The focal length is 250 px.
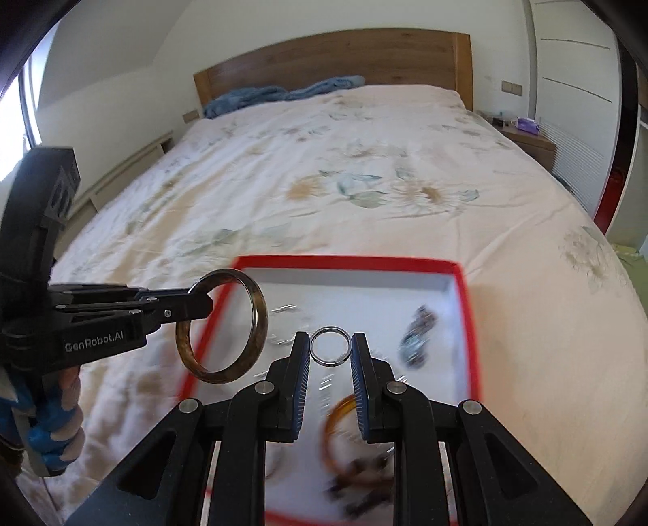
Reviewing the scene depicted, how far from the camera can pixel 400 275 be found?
216 millimetres

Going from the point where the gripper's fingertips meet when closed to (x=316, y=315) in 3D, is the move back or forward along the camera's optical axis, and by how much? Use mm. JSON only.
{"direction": "forward", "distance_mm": 92}

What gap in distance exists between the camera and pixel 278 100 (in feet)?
3.624

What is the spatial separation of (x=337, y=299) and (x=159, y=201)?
0.579 metres

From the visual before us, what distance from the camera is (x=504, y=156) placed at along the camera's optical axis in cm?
43.6

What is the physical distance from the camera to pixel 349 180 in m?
0.395

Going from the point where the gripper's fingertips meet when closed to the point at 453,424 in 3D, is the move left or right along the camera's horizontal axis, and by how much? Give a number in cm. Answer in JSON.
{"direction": "right", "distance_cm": 3.6}

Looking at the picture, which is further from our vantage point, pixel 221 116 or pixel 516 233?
pixel 221 116

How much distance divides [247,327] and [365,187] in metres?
0.275

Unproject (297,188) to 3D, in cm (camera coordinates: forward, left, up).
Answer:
(40.3, 5.6, 14.8)

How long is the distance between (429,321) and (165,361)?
261 mm

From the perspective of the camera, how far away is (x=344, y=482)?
0.127 meters

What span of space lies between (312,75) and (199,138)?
30.94 inches

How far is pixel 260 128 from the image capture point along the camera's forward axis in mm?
820

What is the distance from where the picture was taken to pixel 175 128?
1.586 metres

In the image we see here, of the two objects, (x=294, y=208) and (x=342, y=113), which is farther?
(x=342, y=113)

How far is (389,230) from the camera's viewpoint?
287 mm

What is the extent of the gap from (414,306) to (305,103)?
3.671 feet

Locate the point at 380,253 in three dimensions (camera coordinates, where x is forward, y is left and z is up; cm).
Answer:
(26.0, -5.3, 2.4)

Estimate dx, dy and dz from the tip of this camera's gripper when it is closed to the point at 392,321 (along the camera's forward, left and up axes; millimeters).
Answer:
(79, -52, -2)

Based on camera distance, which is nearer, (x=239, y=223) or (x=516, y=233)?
(x=516, y=233)

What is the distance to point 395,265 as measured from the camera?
0.209 meters

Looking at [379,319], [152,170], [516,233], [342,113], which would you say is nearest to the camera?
[379,319]

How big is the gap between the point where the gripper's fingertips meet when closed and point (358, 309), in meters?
0.094

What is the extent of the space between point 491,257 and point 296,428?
24.8 cm

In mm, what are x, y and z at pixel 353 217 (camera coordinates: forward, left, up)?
(315, -30, 75)

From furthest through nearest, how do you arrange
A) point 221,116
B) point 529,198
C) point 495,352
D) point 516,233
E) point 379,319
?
point 221,116, point 529,198, point 516,233, point 379,319, point 495,352
